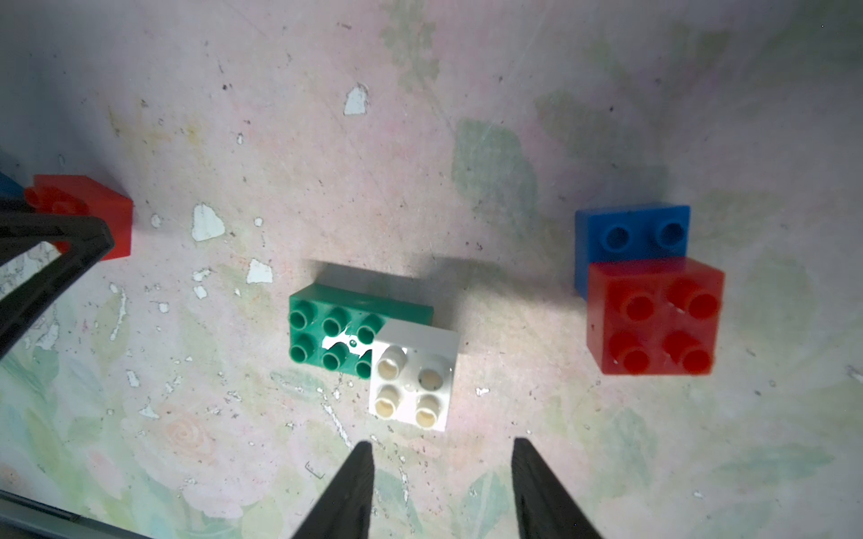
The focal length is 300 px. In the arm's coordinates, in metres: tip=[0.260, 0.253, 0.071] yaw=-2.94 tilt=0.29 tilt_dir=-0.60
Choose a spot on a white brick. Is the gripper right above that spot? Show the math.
White brick: pixel (414, 374)
Going straight down, the gripper lands at: (443, 413)
Offset right in the image ~ -0.012 m
Offset up in the image ~ 0.013 m
Image right, in the arm's axes = (cos(yaw), sin(yaw)) = (cos(-2.94), sin(-2.94)) = (-0.980, -0.200)
Image up, in the arm's axes = (-sin(yaw), cos(yaw)) = (0.200, -0.980)
Move = offset right * image right + offset up * image up = -0.012 * (-0.980, -0.200) + 0.013 * (0.200, -0.980) = (0.014, -0.010) m
New position = tip + move = (0.260, 0.253) + (0.014, -0.010) = (0.274, 0.243) m
Length of the move = sqrt(0.014**2 + (-0.010)**2) = 0.017 m
Lined up (within 0.02 m)? 0.017 < 0.02, so yes
